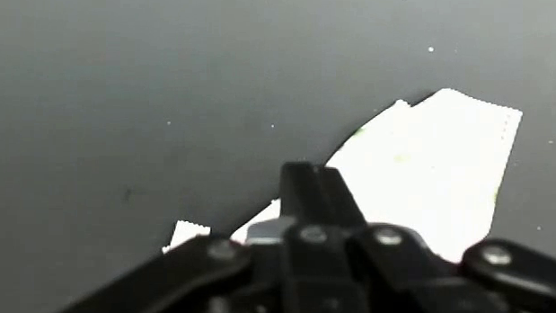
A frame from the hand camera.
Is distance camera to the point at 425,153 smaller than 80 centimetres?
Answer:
Yep
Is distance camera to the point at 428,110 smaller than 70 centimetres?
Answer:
Yep
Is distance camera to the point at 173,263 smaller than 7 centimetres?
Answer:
Nope
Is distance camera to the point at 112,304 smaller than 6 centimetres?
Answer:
Nope
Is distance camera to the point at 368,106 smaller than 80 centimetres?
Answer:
Yep
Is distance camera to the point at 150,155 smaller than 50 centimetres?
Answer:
Yep
